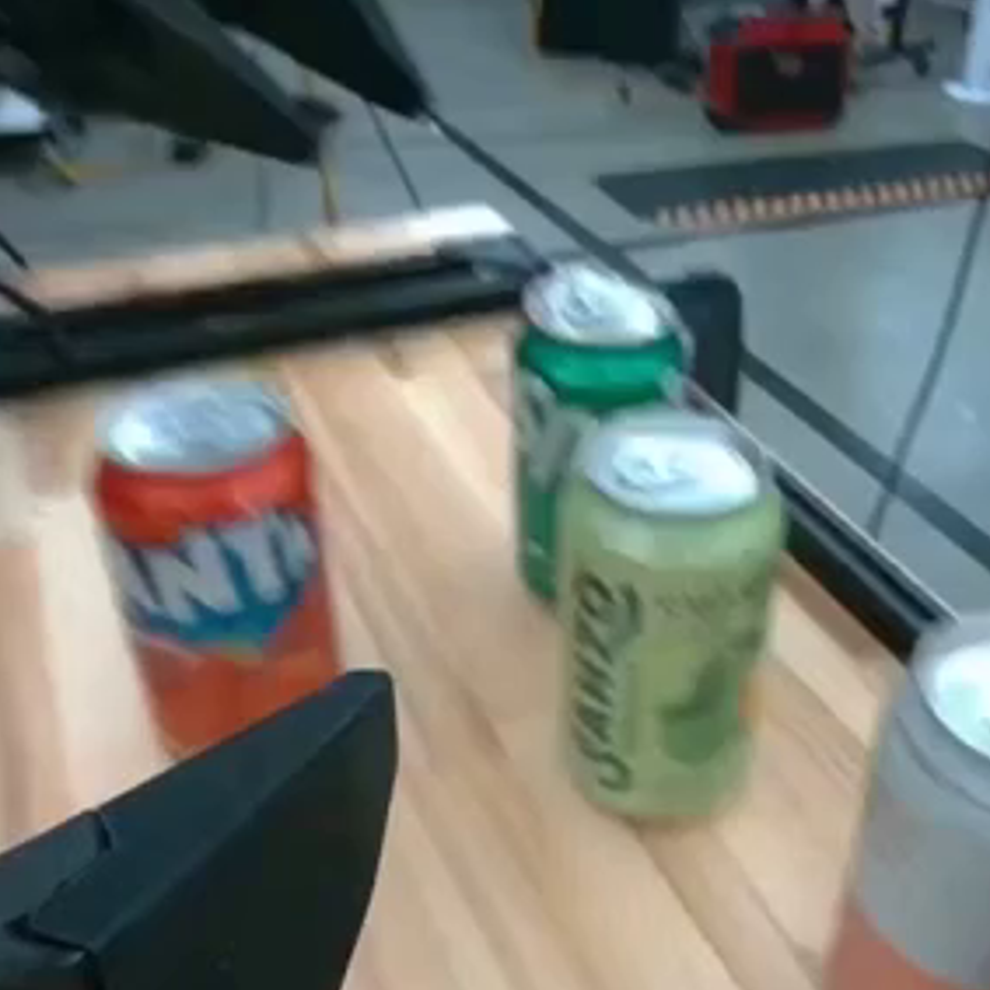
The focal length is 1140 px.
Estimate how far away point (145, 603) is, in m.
0.34
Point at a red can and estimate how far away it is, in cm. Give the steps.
Location: (208, 508)
Endpoints: (117, 581), (315, 537)
Size in pixels = √((315 - 117)² + (581 - 537)²) = 203 px
Actual size ≈ 5.8 cm
Depth = focal length · actual size / size in pixels = 1140 · 5.8 / 203 = 32.6 cm
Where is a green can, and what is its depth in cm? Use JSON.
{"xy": [673, 519], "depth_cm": 30.9}
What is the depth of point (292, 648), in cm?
35.7
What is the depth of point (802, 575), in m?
0.49
